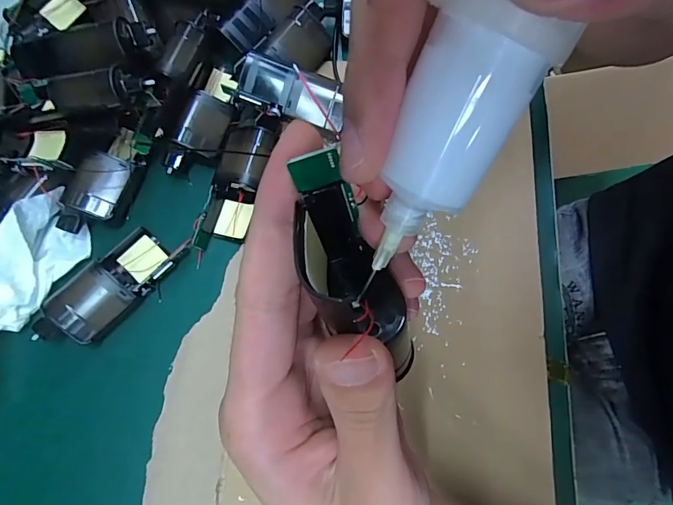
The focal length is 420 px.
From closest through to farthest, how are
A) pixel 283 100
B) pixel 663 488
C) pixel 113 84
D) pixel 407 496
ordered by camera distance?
pixel 407 496, pixel 113 84, pixel 283 100, pixel 663 488

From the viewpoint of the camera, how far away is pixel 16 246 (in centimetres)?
27.7

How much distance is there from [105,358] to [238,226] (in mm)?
122

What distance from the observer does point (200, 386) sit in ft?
0.869

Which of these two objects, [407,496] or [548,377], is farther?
[548,377]

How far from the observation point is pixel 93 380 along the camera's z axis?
0.281m

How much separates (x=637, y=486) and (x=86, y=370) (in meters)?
0.431

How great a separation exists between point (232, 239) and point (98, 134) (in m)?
0.112

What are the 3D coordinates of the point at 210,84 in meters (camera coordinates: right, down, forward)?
(-0.093, -0.126, 0.328)

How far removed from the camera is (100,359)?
28.3cm

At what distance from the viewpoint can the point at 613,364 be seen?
324 millimetres

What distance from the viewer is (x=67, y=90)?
10.58 inches

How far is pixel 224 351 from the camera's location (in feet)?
0.890

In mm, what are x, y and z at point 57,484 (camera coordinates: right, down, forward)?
(-170, 143, 265)

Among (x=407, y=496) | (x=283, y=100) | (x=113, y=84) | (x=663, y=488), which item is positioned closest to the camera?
(x=407, y=496)

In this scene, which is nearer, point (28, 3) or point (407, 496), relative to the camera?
point (407, 496)

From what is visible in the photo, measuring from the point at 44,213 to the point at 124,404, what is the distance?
0.137 metres

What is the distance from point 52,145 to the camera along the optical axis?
0.291m

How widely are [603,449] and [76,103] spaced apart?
1.502 feet

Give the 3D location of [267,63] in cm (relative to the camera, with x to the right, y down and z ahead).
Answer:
(-4.5, -12.6, 29.0)

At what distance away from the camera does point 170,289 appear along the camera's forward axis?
0.289m

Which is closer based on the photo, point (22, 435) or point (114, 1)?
point (22, 435)

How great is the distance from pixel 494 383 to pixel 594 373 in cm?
14.0
